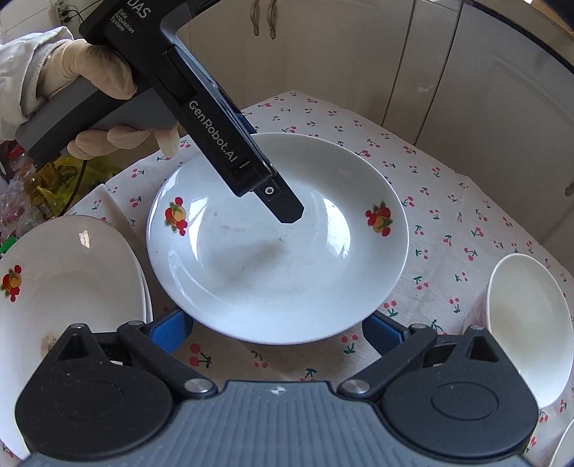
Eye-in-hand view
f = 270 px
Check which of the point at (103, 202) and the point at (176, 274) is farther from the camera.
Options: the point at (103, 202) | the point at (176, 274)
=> the point at (103, 202)
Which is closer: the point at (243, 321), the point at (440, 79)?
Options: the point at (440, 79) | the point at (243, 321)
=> the point at (243, 321)
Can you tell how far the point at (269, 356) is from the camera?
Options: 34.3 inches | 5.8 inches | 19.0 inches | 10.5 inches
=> 5.8 inches
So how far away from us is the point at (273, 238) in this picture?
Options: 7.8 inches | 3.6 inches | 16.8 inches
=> 7.8 inches
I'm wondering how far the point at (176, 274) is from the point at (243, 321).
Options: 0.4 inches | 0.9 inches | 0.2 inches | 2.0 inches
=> 2.0 inches
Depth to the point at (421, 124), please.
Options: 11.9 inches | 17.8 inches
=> 17.8 inches
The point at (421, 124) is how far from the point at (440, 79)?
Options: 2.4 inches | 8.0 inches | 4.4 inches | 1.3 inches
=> 4.4 inches
